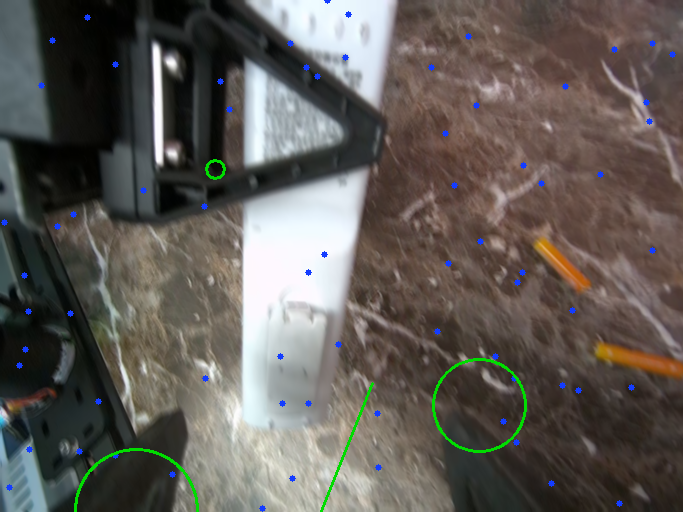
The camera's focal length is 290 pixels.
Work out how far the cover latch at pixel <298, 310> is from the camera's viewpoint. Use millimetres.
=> ~123 mm
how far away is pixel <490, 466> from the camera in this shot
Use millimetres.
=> ~71 mm
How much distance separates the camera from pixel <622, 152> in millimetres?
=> ~268 mm
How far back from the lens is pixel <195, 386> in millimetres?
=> ~244 mm
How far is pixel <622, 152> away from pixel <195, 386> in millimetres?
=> ~411 mm
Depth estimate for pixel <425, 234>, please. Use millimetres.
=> ~266 mm
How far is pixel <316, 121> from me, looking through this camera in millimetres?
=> ~99 mm
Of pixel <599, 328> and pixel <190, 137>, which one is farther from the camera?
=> Pixel <599, 328>
